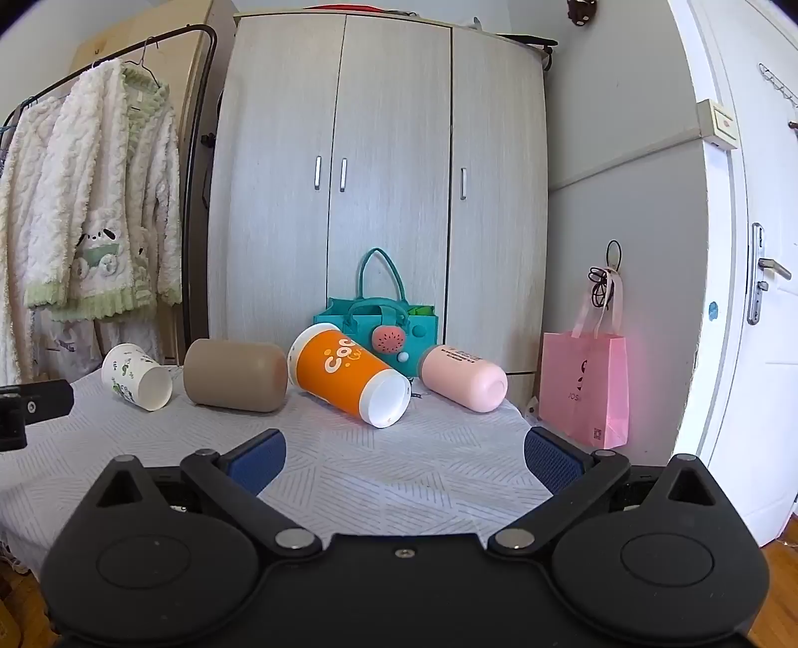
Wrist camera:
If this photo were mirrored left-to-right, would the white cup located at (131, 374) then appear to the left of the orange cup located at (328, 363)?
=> No.
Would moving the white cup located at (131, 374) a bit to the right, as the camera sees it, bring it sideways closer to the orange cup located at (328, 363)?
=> Yes.
